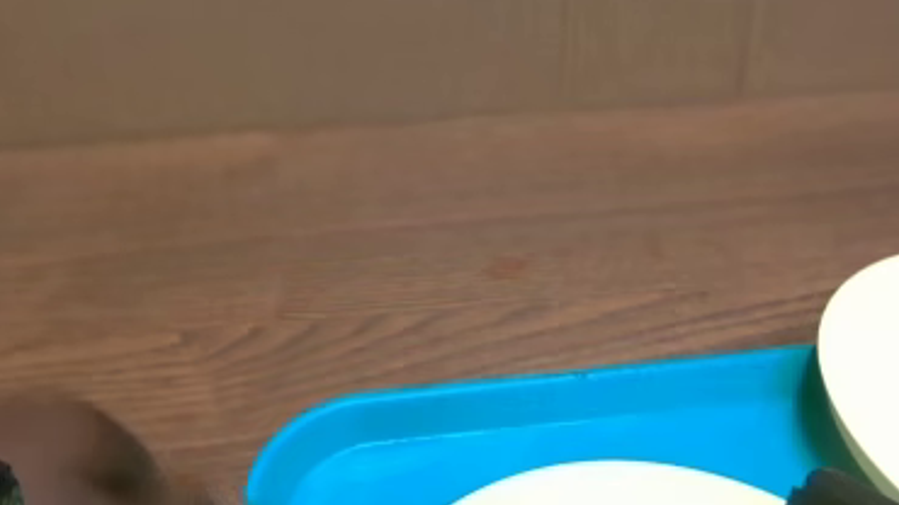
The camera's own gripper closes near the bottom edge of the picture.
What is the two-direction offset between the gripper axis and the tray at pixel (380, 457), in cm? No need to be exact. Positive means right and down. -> -1, 15
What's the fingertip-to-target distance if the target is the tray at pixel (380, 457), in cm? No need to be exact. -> 23
